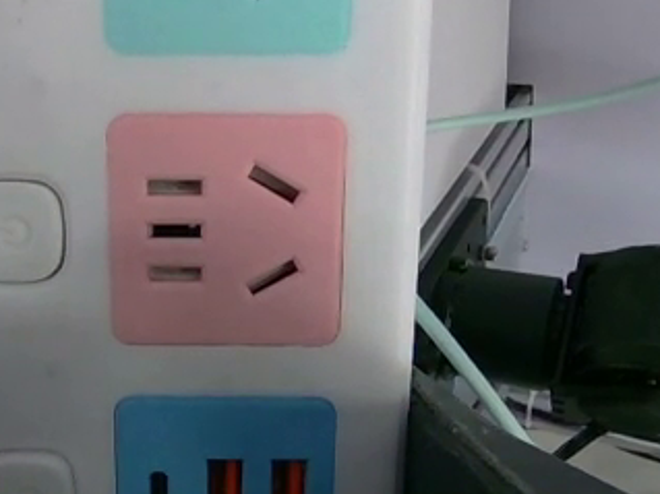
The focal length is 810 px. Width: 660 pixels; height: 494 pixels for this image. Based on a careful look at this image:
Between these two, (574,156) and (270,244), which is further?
(574,156)

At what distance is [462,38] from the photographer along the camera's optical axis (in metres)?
0.475

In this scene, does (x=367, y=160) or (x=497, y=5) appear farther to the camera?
(x=497, y=5)

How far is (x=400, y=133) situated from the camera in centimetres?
11.5

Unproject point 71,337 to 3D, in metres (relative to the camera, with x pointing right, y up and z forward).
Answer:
(-0.037, -0.013, 0.113)

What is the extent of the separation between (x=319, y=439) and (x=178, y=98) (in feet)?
0.174

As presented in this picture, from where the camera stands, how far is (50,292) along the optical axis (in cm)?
11.1

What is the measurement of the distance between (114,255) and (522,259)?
68.7cm

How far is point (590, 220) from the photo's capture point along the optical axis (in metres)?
0.728

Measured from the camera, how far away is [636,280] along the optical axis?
415 millimetres

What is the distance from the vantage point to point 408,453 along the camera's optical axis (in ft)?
0.421

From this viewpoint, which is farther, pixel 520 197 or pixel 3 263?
pixel 520 197

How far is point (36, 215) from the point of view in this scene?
0.358 ft

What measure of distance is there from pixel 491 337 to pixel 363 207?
33.8cm

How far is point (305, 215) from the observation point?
114mm

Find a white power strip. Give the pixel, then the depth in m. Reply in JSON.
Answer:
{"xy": [162, 195], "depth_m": 0.111}

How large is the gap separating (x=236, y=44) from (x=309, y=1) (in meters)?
0.011

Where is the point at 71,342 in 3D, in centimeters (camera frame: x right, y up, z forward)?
(-3.7, -1.4, 11.3)
